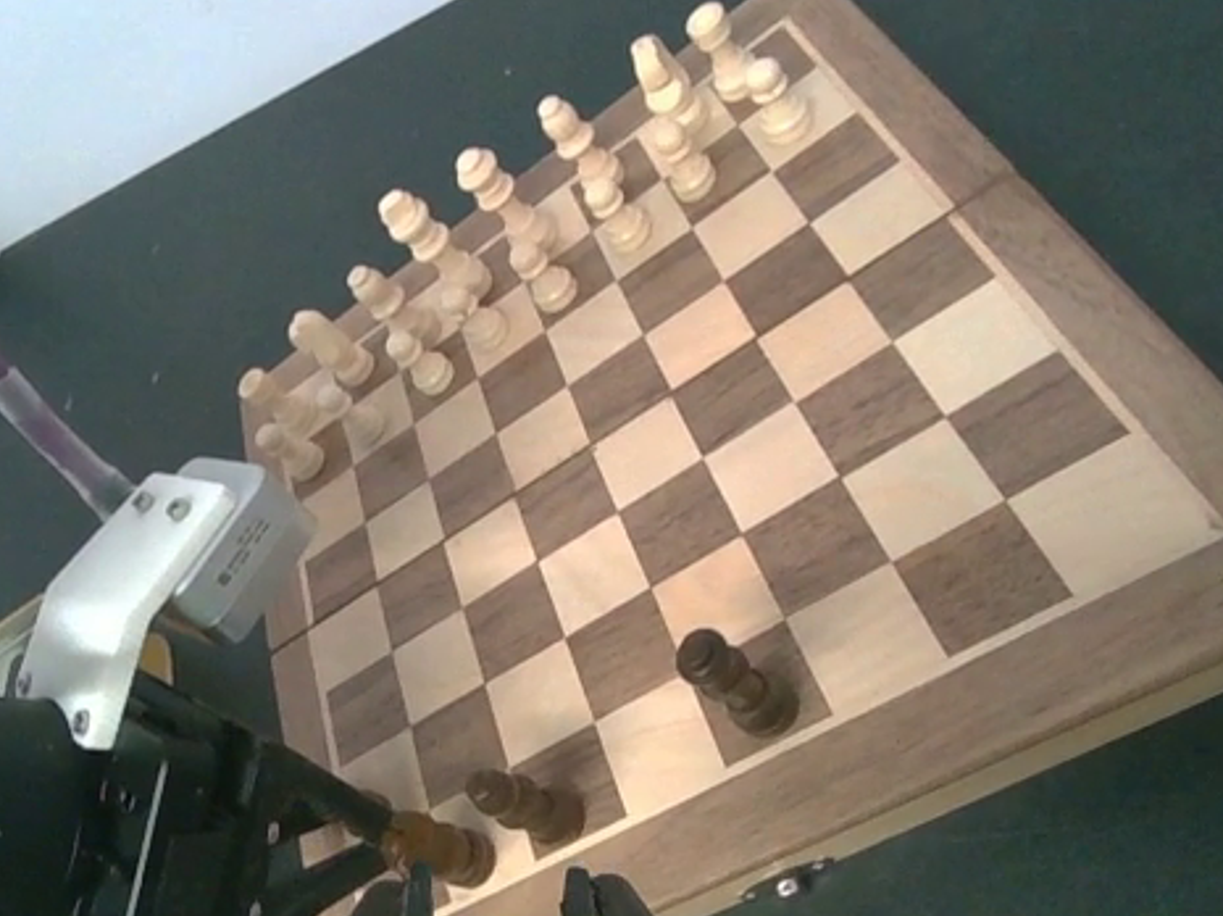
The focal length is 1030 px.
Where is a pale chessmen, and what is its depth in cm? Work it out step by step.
Location: (785, 111)
Endpoints: (766, 59), (791, 139)
Apparent size = √((791 - 766)² + (139 - 59)²) = 84 px
Physical size ≈ 2.7 cm
Distance = focal length × physical size / apparent size = 1030 × 2.7 / 84 = 33.1 cm
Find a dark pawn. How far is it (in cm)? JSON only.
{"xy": [761, 704], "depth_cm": 25.5}
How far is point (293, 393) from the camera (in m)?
0.438
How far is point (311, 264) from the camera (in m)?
0.526
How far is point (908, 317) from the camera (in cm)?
28.7
